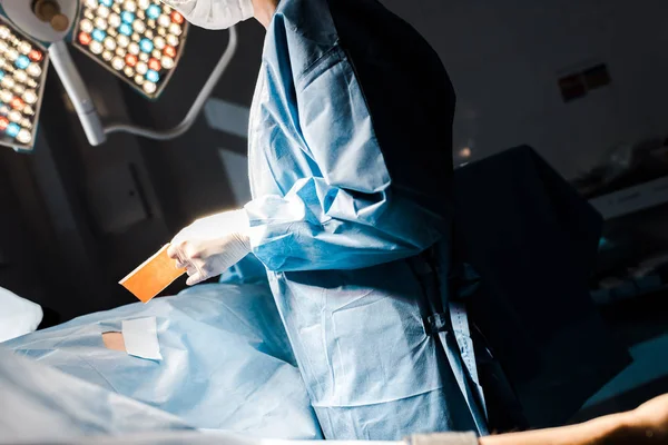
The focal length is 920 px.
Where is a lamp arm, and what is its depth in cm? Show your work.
Pixel: (193, 107)
Opposite edges: (91, 144), (236, 47)
Size in pixels = sqrt((236 - 91)**2 + (144 - 47)**2) = 174 px
Physical size ~ 39.7 cm
Distance from the camera = focal length * physical size / size in pixels = 920 * 39.7 / 174 = 209.9 cm
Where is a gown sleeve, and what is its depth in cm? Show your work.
Pixel: (343, 186)
Opposite edges: (336, 46), (345, 268)
Size in pixels = sqrt((345 - 336)**2 + (268 - 46)**2) = 222 px
Physical size ~ 35.7 cm
Distance from the camera = focal length * physical size / size in pixels = 920 * 35.7 / 222 = 147.9 cm
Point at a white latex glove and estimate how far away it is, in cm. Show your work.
Pixel: (210, 245)
Opposite edges: (176, 266), (247, 223)
Size in pixels = sqrt((247 - 176)**2 + (266 - 223)**2) = 83 px
Physical size ~ 14.5 cm
Distance from the camera = focal length * physical size / size in pixels = 920 * 14.5 / 83 = 160.7 cm
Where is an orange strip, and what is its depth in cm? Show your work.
Pixel: (151, 276)
Opposite edges: (129, 290), (174, 261)
Size in pixels = sqrt((174 - 129)**2 + (290 - 261)**2) = 54 px
Physical size ~ 9.1 cm
Distance from the camera = focal length * physical size / size in pixels = 920 * 9.1 / 54 = 155.0 cm
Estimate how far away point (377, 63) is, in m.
1.502
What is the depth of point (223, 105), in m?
2.363
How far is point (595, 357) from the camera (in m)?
2.028
